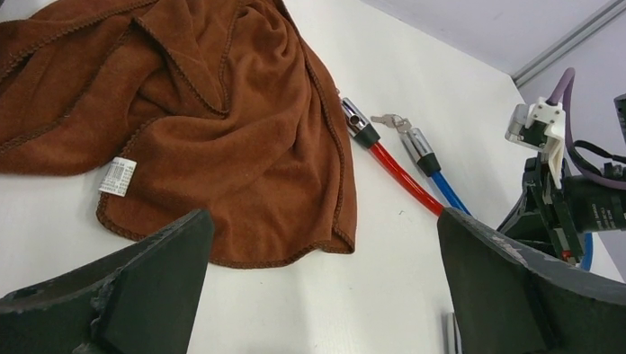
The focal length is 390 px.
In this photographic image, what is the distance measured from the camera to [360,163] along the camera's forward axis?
1.380ft

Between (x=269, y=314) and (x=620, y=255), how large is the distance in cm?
75.9

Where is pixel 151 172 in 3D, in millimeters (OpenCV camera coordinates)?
(-109, -3, 268)

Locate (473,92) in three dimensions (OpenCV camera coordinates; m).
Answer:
(0.295, -0.154, 0.696)

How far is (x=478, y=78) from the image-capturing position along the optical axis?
74.7 centimetres

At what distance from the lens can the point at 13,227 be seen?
22.8 cm

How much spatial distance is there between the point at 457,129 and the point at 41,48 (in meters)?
0.514

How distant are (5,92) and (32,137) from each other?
0.034 meters

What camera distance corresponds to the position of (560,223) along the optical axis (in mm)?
354

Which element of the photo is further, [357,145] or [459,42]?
[459,42]

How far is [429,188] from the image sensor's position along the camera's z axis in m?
0.467

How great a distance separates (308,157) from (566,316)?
0.294 metres

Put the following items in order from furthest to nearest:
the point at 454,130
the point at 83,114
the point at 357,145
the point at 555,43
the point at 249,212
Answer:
the point at 555,43, the point at 454,130, the point at 357,145, the point at 249,212, the point at 83,114

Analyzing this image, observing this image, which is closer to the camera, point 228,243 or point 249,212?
point 228,243

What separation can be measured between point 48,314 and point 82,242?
204 mm

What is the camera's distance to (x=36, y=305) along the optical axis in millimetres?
66

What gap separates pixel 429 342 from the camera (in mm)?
348

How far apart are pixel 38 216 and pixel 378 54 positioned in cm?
47.0

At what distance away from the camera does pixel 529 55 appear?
862 mm

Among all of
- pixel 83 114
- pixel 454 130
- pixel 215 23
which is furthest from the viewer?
pixel 454 130

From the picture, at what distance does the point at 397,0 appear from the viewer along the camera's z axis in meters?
0.681

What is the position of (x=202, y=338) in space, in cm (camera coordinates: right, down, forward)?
(-7.0, 10.3, 25.2)

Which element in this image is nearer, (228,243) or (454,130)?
(228,243)
